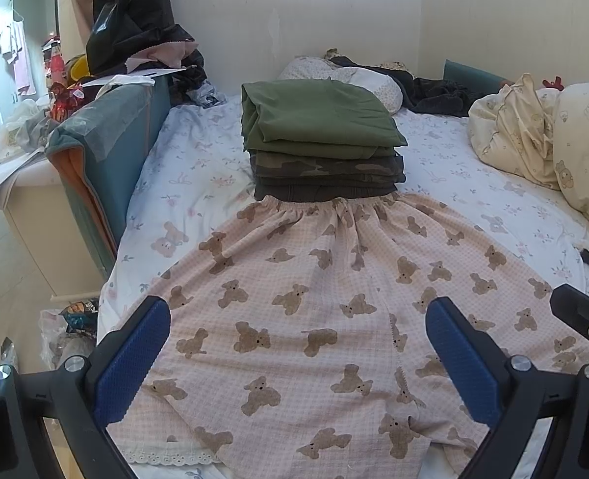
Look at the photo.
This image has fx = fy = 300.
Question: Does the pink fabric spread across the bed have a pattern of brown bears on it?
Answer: Yes, it does.

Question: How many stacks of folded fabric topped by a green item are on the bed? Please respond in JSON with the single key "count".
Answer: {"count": 1}

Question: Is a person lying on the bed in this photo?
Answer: No, nobody is lying there.

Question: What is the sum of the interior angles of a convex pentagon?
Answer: The interior angles of a convex pentagon sum to 540 degrees.

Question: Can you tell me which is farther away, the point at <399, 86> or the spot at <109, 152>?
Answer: The point at <399, 86>.

